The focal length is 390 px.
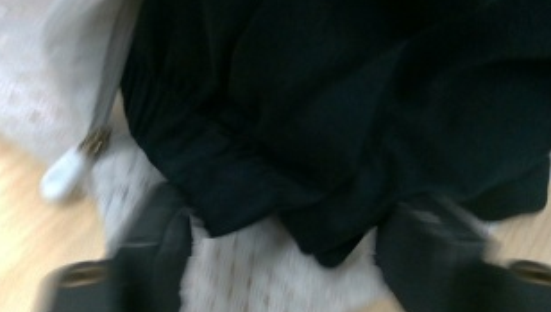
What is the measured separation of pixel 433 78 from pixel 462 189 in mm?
27

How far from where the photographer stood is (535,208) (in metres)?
0.12

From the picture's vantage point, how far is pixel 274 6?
80 mm

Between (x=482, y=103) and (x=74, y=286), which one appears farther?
(x=482, y=103)

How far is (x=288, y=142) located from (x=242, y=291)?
41 millimetres

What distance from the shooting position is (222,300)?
9.8cm

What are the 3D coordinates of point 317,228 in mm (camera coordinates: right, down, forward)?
(10, 17, 90)

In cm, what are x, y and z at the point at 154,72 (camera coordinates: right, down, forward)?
(-3.2, -2.2, 10.2)

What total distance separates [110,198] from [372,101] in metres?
0.08

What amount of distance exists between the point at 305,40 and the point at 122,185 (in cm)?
6.7

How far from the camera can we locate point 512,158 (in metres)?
0.09

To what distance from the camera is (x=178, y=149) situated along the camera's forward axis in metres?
0.10

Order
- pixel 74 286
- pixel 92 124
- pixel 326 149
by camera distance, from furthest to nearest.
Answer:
pixel 92 124 → pixel 326 149 → pixel 74 286

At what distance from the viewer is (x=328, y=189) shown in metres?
0.09

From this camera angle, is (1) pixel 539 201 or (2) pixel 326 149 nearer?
(2) pixel 326 149

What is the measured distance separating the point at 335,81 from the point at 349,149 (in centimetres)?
1.4

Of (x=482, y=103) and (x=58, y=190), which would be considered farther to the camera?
(x=58, y=190)

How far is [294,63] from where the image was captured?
0.268 ft

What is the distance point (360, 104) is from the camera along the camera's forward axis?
82 mm

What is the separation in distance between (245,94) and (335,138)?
23 mm

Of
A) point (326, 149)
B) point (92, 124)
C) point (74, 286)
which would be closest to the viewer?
point (74, 286)

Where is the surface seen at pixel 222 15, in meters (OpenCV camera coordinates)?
(-0.011, -0.029, 0.083)

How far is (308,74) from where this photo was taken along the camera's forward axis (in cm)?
8.2
